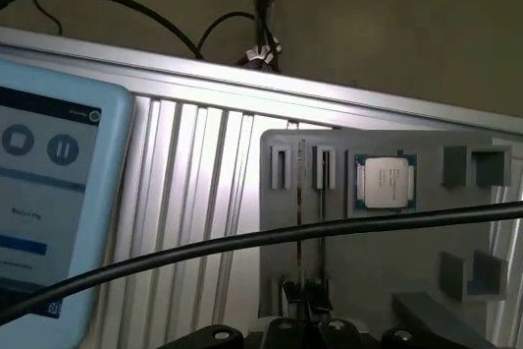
Prompt: Give me the depth of the tablet at pixel column 43, row 133. Measure in centimeters.
Response: Approximately 29.0 cm.

Prompt: How wide does the square silver processor at pixel column 386, row 177 measure? Measure in centimeters.
Response: Approximately 4.9 cm.

